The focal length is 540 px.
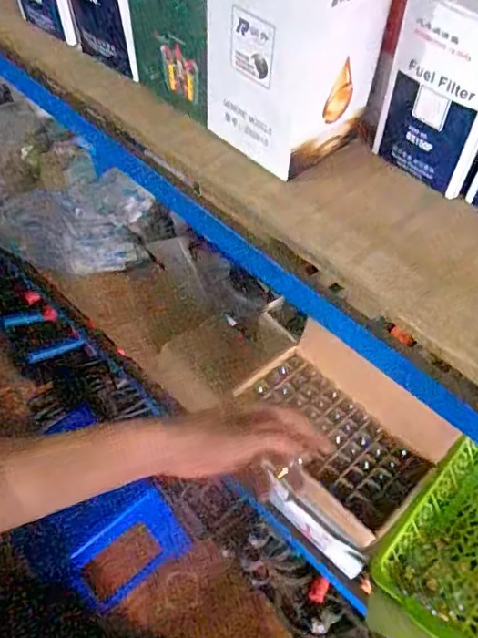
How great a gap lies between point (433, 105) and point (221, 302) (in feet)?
2.134

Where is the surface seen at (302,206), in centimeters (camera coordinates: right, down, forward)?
(5.2, -8.6, 42.7)

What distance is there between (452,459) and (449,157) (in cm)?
45.4

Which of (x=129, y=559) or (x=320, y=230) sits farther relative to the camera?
(x=129, y=559)

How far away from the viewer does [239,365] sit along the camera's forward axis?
0.910m

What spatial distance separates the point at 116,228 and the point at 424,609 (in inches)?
31.62

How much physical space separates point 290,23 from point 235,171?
0.410 feet

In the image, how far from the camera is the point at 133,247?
1.045m

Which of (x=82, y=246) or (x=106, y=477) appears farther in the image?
(x=82, y=246)

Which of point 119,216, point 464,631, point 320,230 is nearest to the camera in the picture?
point 320,230

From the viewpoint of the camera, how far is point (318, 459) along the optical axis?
27.36 inches

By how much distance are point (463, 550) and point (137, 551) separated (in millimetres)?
853

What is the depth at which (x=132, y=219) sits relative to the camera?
3.352 feet

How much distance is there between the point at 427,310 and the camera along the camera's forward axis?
372 mm

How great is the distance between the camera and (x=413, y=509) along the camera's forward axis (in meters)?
0.676

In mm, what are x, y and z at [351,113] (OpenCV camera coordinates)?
(95, -168, 450)

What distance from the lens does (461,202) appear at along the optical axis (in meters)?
0.438

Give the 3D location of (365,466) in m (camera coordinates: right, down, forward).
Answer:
(0.171, 0.200, 0.699)

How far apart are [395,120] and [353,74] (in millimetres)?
50

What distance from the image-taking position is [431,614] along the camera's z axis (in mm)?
636

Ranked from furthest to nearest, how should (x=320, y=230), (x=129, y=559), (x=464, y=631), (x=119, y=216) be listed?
(x=129, y=559) → (x=119, y=216) → (x=464, y=631) → (x=320, y=230)

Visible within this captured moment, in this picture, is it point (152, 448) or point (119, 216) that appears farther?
point (119, 216)

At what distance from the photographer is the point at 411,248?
0.405 m
